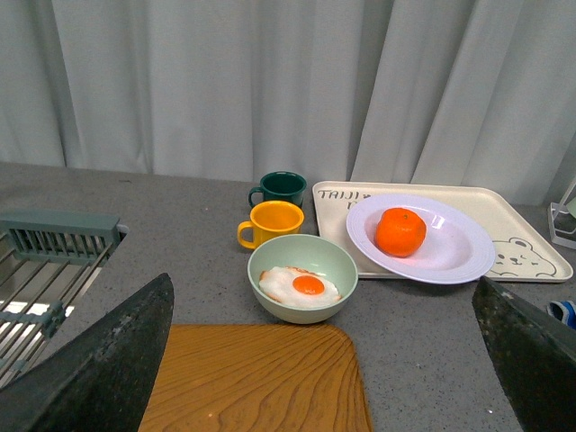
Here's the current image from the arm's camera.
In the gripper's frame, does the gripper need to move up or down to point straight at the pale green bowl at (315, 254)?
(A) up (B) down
B
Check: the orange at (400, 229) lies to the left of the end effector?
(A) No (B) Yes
A
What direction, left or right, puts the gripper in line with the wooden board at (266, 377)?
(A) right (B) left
B
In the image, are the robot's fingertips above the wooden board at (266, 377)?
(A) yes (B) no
A
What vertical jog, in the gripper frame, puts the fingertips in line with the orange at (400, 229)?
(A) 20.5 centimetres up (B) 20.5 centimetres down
B
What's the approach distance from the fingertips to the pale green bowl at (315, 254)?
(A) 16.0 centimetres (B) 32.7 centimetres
B
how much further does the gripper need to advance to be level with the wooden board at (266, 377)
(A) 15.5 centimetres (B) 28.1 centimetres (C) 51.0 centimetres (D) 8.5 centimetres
A
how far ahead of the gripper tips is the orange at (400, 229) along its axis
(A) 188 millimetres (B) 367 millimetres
B
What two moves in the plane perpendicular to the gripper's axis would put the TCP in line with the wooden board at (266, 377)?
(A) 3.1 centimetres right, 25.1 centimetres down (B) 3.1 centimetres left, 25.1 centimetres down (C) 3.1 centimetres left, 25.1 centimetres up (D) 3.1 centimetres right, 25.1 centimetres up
B
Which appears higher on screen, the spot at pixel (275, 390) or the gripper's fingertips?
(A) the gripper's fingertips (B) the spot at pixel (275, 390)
A
